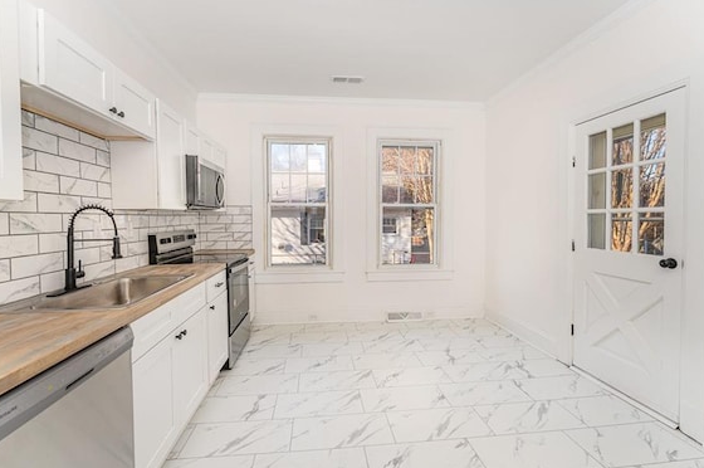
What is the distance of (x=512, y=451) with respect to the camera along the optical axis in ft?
6.09

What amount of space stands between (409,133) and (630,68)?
218cm

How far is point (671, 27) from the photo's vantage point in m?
1.99

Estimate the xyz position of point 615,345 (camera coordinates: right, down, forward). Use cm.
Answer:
(193, 81, 246)

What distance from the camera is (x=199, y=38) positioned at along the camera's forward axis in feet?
8.43

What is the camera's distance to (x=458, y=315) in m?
4.21

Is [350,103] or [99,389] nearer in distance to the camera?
[99,389]

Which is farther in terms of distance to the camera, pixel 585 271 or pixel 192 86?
pixel 192 86

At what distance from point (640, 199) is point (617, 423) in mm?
1444

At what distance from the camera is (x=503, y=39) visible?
2.65 metres

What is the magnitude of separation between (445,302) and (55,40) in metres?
4.10

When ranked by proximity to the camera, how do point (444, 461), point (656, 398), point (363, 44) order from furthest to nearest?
point (363, 44)
point (656, 398)
point (444, 461)

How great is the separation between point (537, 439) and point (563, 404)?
0.51m

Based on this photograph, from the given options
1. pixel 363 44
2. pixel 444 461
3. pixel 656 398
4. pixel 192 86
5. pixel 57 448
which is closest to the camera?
pixel 57 448

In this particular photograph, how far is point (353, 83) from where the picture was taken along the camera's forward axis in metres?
3.47

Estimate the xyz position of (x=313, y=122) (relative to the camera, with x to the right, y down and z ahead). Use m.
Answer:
(-0.46, -1.35, 3.91)

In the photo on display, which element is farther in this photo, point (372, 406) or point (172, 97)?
point (172, 97)

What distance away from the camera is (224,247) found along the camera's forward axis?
3889 millimetres

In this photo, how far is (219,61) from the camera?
2.95 meters

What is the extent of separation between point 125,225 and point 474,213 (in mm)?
3728

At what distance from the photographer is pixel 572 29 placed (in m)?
2.50

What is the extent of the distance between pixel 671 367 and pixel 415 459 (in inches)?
66.4

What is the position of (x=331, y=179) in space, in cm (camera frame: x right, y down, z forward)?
(-26, -68, 401)
